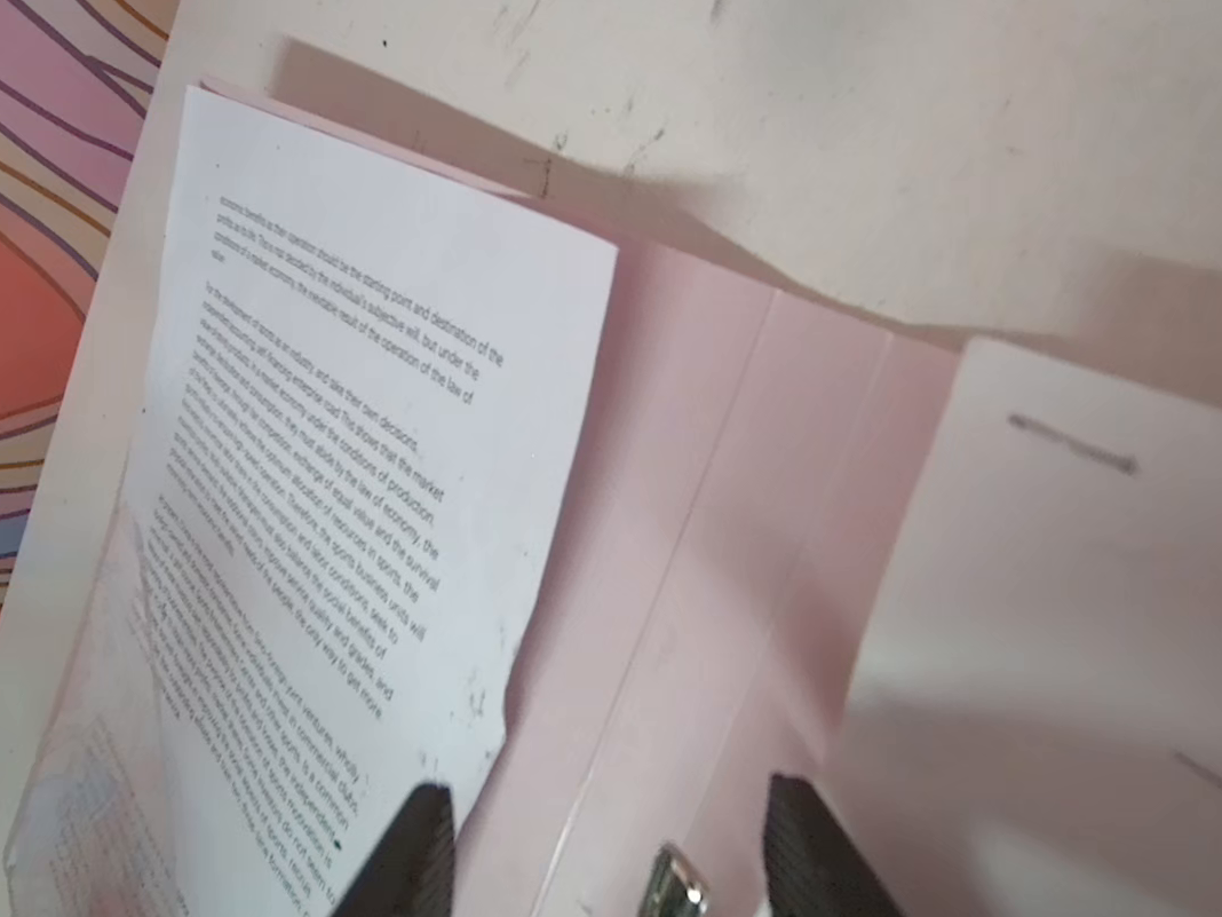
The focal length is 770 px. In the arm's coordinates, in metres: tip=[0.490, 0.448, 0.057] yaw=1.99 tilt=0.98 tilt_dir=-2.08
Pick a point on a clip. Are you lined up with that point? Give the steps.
Clip: pixel (666, 901)
Where the gripper would land, going straight down: (745, 777)
Offset right in the picture ≈ -0.017 m
Offset up in the picture ≈ -0.020 m
Picture right, in the arm's axes = (cos(yaw), sin(yaw)) = (cos(1.99), sin(1.99)) = (-0.407, 0.913)
Picture up, in the arm's axes = (-sin(yaw), cos(yaw)) = (-0.913, -0.407)
Move = offset right * picture right + offset up * picture up = -0.017 * (-0.407, 0.913) + (-0.020) * (-0.913, -0.407) = (0.025, -0.007) m
Target = tip + move = (0.490, 0.448) + (0.025, -0.007) = (0.515, 0.441) m
Distance to move = sqrt(0.025^2 + (-0.007)^2) = 0.026 m
Lined up (within 0.02 m)? 0.026 >= 0.02, so no
